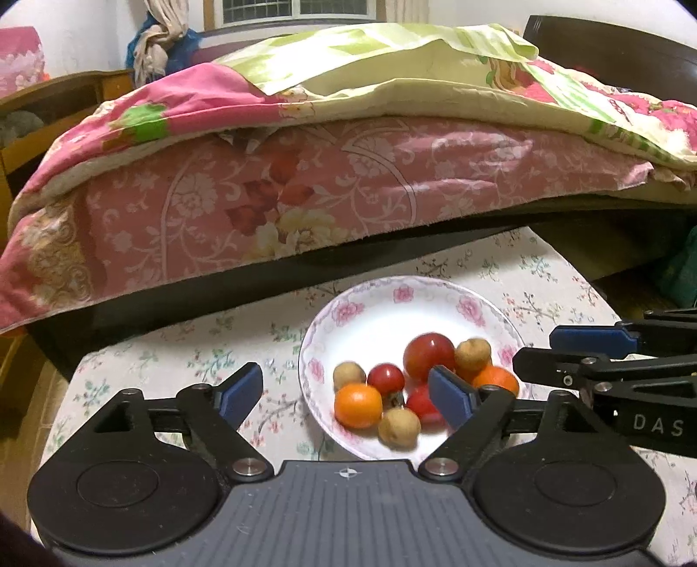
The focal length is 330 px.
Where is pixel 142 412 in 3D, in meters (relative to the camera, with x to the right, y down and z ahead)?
(-0.059, 0.033, 0.075)

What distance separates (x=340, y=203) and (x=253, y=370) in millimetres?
195

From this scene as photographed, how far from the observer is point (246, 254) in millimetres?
290

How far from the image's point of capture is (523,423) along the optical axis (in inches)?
3.25

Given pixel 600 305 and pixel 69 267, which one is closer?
pixel 69 267

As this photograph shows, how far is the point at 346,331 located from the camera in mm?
285

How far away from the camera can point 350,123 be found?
0.913ft

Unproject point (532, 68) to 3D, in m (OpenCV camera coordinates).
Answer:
(0.444, -0.547, 0.546)

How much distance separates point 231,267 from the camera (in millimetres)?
291

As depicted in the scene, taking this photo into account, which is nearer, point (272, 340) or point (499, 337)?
point (499, 337)

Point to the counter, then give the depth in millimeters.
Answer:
[183,353], 283 millimeters

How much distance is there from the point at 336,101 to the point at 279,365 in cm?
23.4

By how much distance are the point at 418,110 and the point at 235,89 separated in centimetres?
17.9

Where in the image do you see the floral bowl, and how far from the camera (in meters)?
(417, 300), 0.305 meters

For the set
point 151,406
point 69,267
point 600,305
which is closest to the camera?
point 151,406

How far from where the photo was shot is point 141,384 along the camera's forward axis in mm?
252

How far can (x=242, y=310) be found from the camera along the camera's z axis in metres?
0.316

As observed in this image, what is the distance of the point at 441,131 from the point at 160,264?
309mm

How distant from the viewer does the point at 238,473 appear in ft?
0.185
